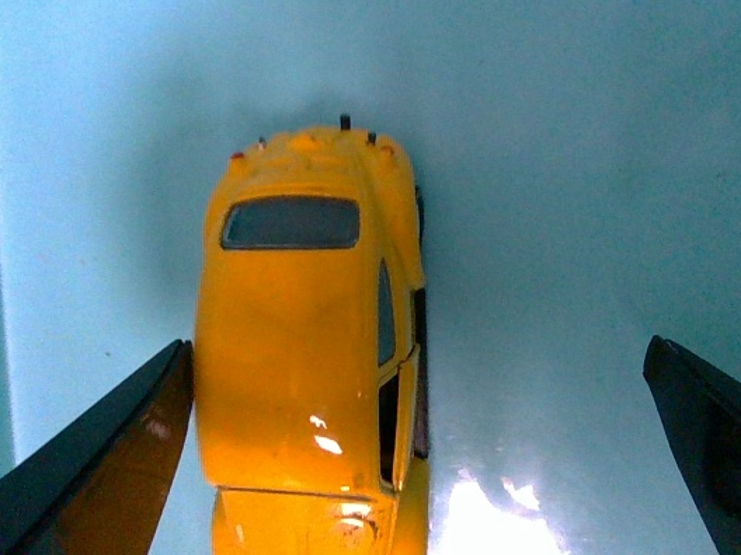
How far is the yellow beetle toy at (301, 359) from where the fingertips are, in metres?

0.024 m.

